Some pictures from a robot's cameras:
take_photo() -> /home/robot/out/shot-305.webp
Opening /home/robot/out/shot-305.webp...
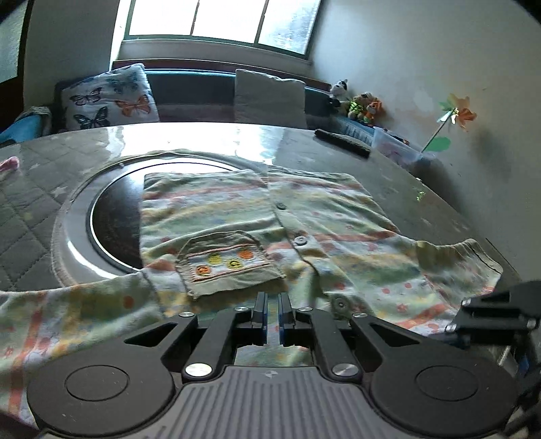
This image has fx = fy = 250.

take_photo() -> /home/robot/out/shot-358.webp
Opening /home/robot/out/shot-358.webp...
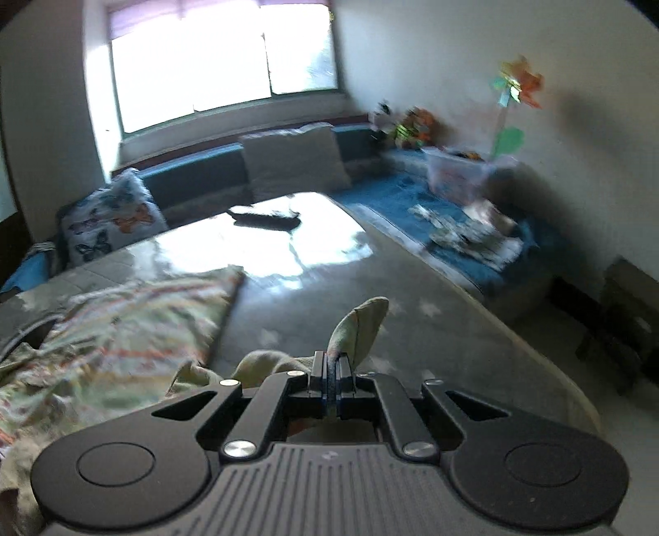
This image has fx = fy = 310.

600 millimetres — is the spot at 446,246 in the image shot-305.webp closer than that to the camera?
Yep
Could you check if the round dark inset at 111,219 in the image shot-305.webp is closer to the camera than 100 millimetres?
Nope
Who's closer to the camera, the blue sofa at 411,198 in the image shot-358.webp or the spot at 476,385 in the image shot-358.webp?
The spot at 476,385 in the image shot-358.webp
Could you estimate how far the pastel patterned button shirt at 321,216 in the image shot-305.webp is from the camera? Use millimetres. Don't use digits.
Three hundred nineteen millimetres
